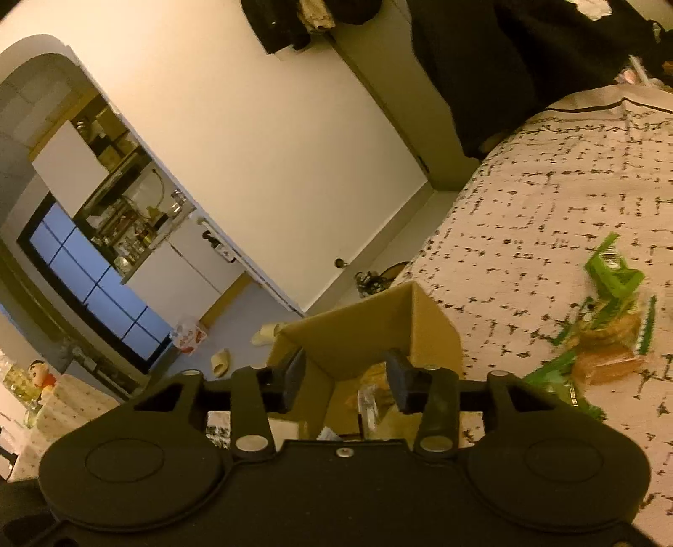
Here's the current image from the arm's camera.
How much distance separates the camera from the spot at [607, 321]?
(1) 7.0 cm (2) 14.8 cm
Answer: (2)
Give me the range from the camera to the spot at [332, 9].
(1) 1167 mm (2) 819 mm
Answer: (2)
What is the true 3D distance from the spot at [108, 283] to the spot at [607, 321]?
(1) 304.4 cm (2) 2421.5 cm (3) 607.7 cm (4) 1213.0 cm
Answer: (1)
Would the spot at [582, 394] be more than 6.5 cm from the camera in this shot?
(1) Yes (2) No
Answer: (1)
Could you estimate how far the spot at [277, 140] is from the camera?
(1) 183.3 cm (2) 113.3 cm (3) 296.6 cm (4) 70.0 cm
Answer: (2)
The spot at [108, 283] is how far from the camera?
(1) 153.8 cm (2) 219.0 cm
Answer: (2)
